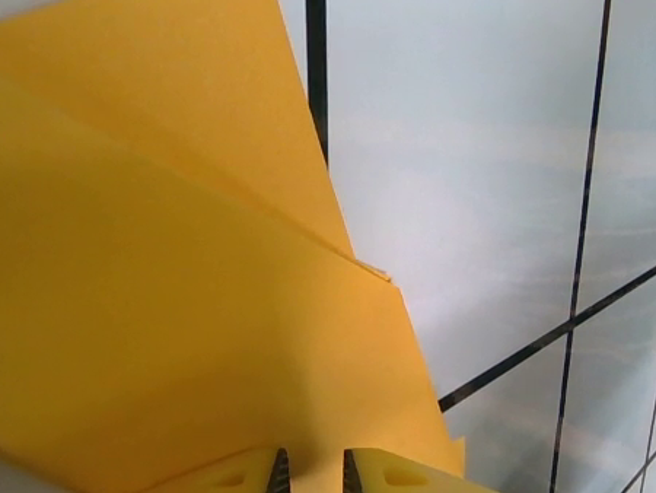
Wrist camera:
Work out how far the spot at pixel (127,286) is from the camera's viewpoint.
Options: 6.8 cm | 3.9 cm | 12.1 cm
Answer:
6.8 cm
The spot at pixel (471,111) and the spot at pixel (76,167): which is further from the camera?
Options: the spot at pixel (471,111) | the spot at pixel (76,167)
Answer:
the spot at pixel (471,111)
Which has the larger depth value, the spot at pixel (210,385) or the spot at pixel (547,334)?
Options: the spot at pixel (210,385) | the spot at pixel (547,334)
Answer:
the spot at pixel (547,334)
